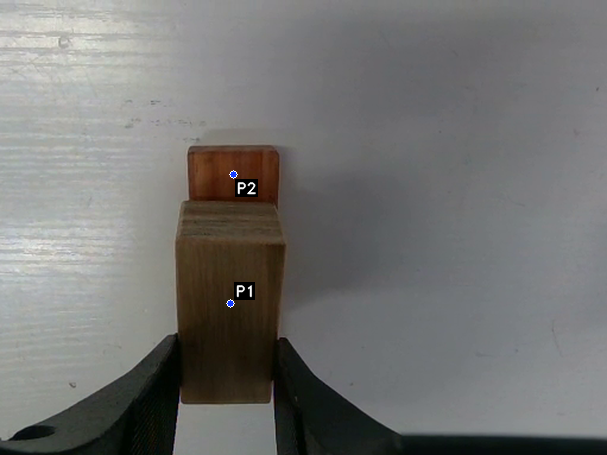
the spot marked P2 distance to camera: 0.153 meters
